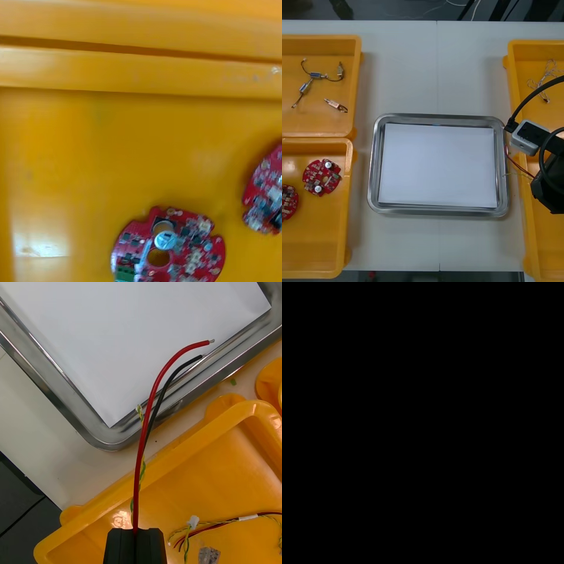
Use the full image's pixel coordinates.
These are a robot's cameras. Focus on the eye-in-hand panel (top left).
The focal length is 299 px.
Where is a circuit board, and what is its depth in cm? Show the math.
Pixel: (167, 260)
Edge pixels: (114, 245), (222, 264)
Span in pixels = sqrt((222 - 114)^2 + (264 - 245)^2) = 110 px
Actual span: about 9.1 cm
Depth = focal length * actual span / span in pixels = 299 * 9.1 / 110 = 24.7 cm
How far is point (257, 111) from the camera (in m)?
0.207
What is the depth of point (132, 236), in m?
0.230
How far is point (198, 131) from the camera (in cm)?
20.6
